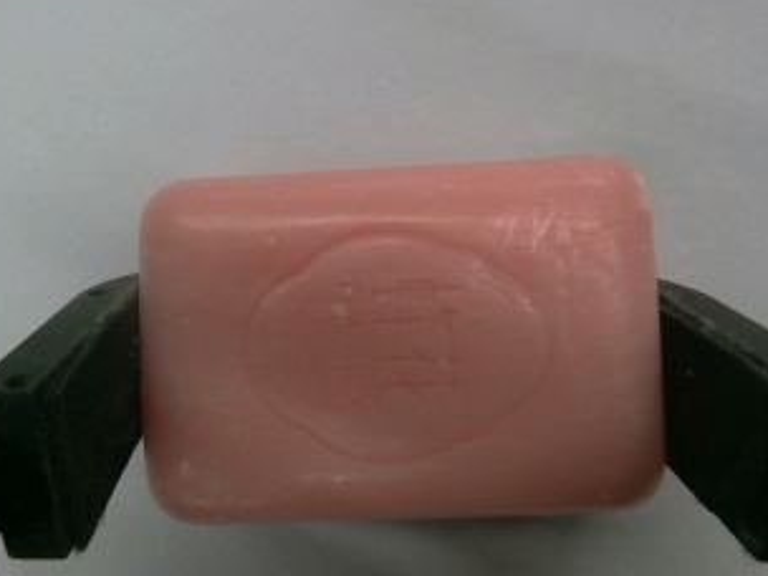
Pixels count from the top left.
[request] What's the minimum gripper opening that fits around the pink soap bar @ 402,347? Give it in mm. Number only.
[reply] 47
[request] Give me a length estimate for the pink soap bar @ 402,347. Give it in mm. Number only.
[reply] 72
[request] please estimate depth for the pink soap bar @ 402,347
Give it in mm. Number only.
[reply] 74
